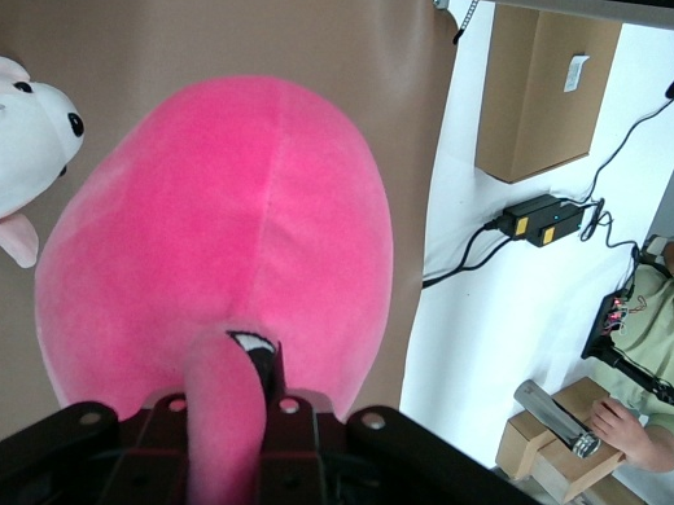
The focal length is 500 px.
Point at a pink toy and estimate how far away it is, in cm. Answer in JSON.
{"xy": [227, 235], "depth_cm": 15.9}
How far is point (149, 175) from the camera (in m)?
0.171
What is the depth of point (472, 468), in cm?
9.6
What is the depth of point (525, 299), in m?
1.011
